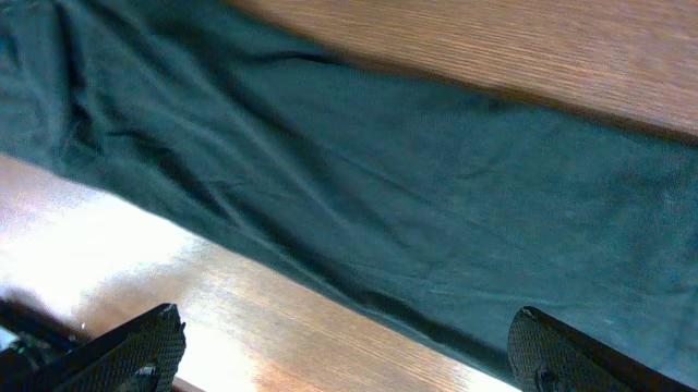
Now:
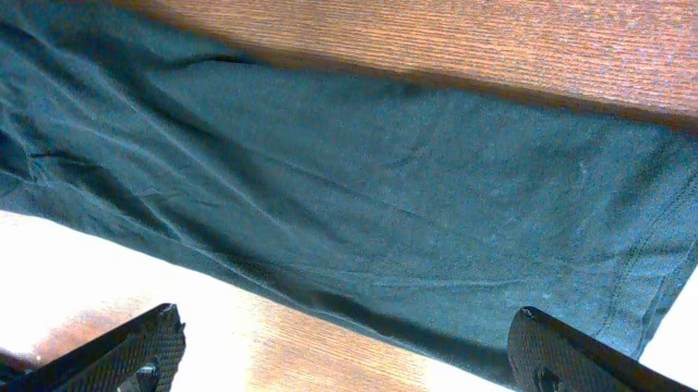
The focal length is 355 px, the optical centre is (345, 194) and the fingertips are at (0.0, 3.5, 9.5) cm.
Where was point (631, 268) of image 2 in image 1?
out of view
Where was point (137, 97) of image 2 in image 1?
[220, 87]
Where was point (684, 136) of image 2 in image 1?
out of view
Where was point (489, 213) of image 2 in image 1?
[560, 234]
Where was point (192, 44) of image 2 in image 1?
[279, 41]
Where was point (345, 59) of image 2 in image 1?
[430, 69]
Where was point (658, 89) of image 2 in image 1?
out of view
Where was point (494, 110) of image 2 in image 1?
[579, 132]
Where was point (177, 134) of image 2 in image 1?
[253, 125]
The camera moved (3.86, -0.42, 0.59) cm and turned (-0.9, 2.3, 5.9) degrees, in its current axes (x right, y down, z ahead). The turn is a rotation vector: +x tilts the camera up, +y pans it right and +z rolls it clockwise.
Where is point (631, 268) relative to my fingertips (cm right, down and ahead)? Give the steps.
Match in image 1: out of view, so can't triangulate
Depth ≈ 21.1 cm
Right of the camera ≈ 17.2 cm
Down from the camera ≈ 4.4 cm
From the fingertips = (right, down, depth) − fingertips = (17.2, 4.4, 21.1) − (0.0, 3.5, 9.5) = (17.2, 0.9, 11.6) cm
Would closing now pinch that exact spot? no
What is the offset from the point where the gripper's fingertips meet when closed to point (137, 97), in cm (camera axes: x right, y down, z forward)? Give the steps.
Match in image 1: (220, 87)
Lens distortion: small
With the camera's turn undone = (220, 87) rotated by (0.9, -2.3, -5.9) degrees = (192, 94)
Parallax in x = 192 − 137 = 55 px
Pixels from centre = 192 − 345 = -153 px
Depth = (focal length × move right − pixels from centre × move ahead) / parallax = (355 × 3.86 − (-153) × 0.59) / 55 = (1370.3 − (-90.27)) / 55 = 1460.57 / 55 = 26.6 cm
Right of the camera ≈ -15.8 cm
Down from the camera ≈ -7.4 cm
From the fingertips = (right, down, depth) − fingertips = (-15.8, -7.4, 26.6) − (0.0, 3.5, 9.5) = (-15.8, -10.9, 17.1) cm
Would closing now pinch that exact spot? no
